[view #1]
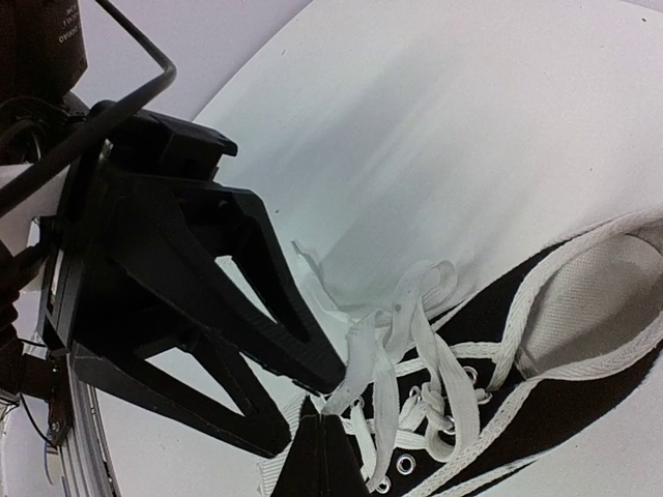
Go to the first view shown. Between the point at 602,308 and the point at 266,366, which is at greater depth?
The point at 602,308.
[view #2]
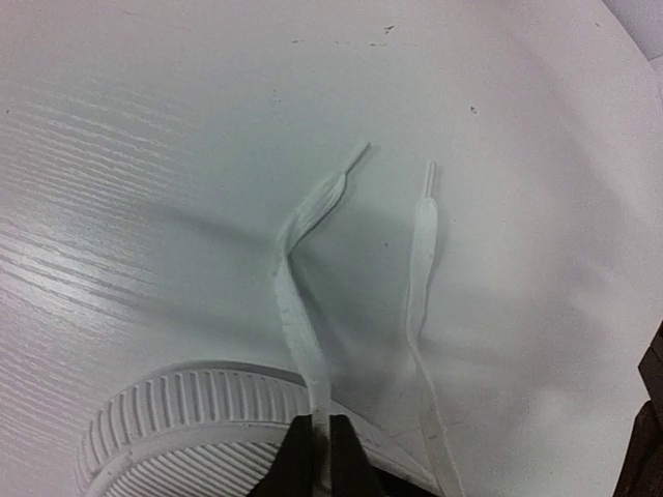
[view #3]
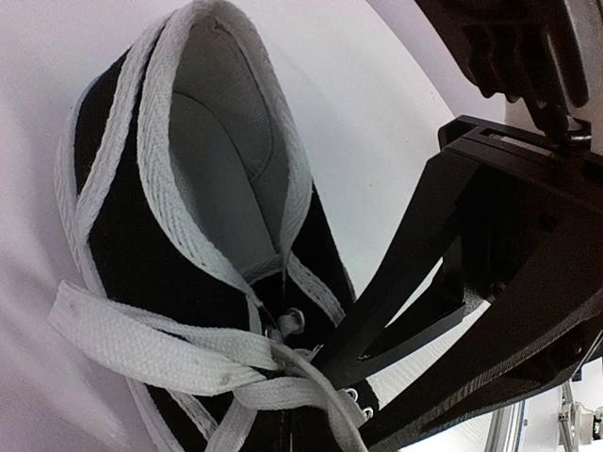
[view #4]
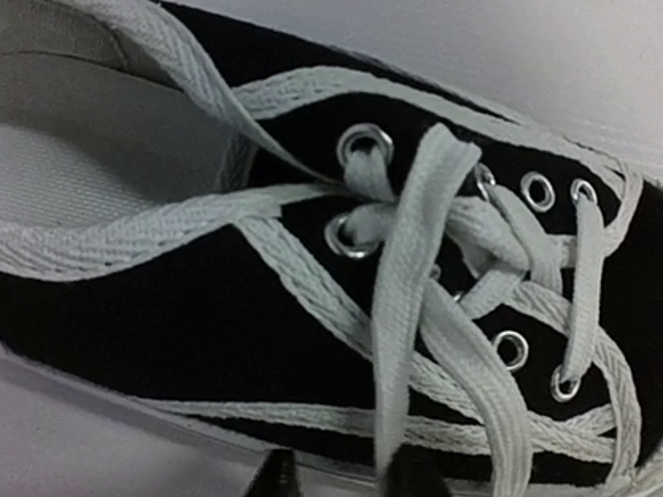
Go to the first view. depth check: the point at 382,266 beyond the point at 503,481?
Yep.
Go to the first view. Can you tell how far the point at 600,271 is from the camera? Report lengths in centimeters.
12.4 centimeters.
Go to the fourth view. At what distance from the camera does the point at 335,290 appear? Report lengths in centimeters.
8.0 centimeters.
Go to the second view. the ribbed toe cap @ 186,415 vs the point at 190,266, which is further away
The point at 190,266.
